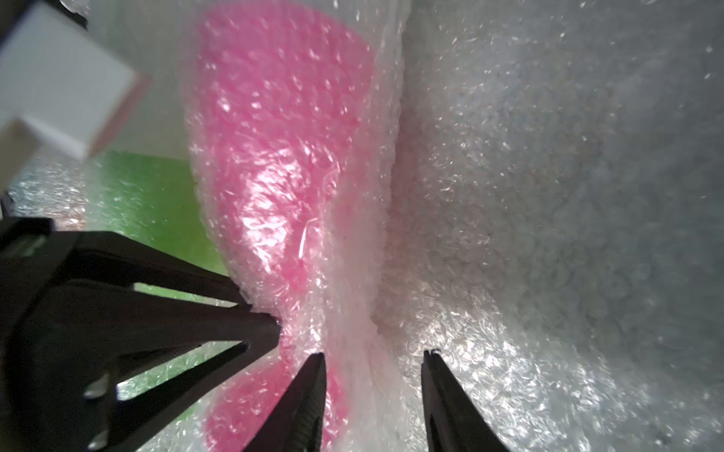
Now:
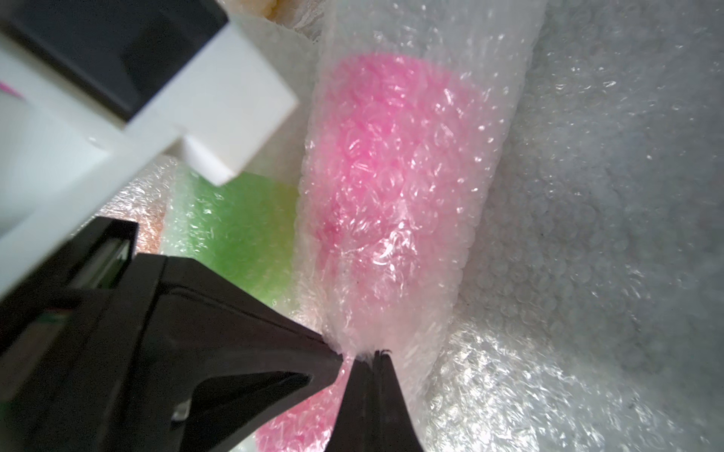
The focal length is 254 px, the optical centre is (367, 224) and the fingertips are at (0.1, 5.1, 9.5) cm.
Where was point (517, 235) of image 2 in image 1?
[434, 188]
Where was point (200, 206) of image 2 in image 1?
[110, 195]
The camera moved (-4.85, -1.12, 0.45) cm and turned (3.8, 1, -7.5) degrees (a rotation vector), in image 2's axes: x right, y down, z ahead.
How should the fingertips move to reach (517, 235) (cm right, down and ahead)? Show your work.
In image 1: (434, 188)
Lens distortion: small
Corrected for the turn = (434, 188) rotated by (-3.8, -1, 7.5) degrees = (432, 214)
Parallax in x = 432 − 517 = -85 px
Pixels from centre = 432 − 367 = 65 px
Depth = (focal length × move right − pixels from centre × move ahead) / parallax = (254 × (-4.85) − 65 × 0.45) / (-85) = (-1231.9 − 29.25) / (-85) = -1261.15 / (-85) = 14.8 cm
Right of the camera = (x − centre x) × depth / focal length = (517 − 367) × 14.8 / 254 = 8.7 cm
Down from the camera = (y − centre y) × depth / focal length = (235 − 224) × 14.8 / 254 = 0.6 cm
From the fingertips = (right, down, depth) − fingertips = (8.7, 0.6, 14.8) − (0.1, 5.1, 9.5) = (8.6, -4.5, 5.3) cm
Between the fingers? no
